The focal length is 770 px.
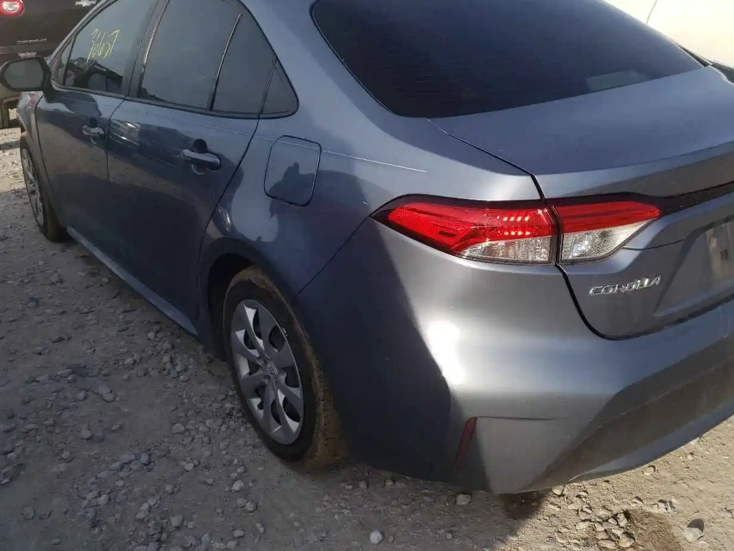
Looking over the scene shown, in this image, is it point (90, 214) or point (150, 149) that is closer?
point (150, 149)

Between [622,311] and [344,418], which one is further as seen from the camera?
[344,418]

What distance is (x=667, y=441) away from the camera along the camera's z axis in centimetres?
203

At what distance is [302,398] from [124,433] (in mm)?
954

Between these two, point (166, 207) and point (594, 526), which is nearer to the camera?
point (594, 526)

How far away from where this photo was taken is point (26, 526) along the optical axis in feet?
8.37

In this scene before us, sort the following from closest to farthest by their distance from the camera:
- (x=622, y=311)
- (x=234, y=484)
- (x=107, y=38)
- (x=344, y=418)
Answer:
(x=622, y=311) → (x=344, y=418) → (x=234, y=484) → (x=107, y=38)

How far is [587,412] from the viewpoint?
1804 mm

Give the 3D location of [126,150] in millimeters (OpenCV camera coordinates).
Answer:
(-960, -503, 3149)

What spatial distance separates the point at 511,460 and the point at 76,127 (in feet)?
9.00

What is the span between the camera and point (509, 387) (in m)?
1.82

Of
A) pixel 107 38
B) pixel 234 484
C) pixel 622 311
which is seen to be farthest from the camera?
pixel 107 38

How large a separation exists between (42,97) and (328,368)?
291cm

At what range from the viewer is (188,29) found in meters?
2.92

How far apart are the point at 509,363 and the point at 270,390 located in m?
1.06

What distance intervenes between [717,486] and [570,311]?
1100mm

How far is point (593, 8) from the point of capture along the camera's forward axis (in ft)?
9.10

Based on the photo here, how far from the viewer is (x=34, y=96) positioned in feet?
14.7

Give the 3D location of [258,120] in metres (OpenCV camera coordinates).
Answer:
(-0.33, -0.48, 2.41)

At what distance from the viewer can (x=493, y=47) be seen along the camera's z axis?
92.4 inches

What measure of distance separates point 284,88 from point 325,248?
0.57 meters

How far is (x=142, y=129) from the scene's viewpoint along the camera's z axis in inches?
119

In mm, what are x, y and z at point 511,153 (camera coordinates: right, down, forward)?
(339, -286, 1791)
